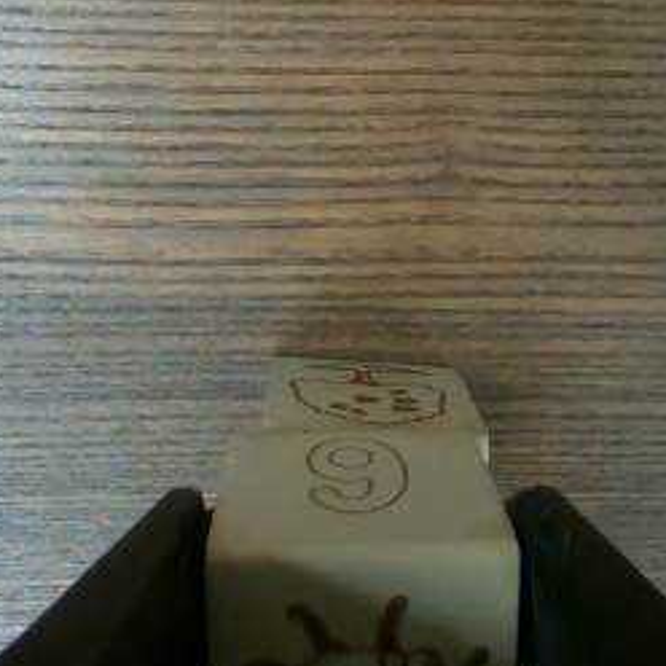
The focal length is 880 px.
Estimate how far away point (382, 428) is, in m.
0.113
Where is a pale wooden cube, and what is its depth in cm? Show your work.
Position in the image: (358, 543)
Edge pixels: (208, 567), (516, 567)
Span in the image = 516 - 208 = 308 px
Physical span ≈ 2.9 cm
Distance = focal length * physical span / span in the image = 880 * 2.9 / 308 = 8.3 cm
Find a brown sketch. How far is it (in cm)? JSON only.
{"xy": [382, 664], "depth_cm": 8.3}
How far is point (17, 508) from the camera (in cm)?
14.4
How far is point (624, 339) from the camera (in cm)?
14.4
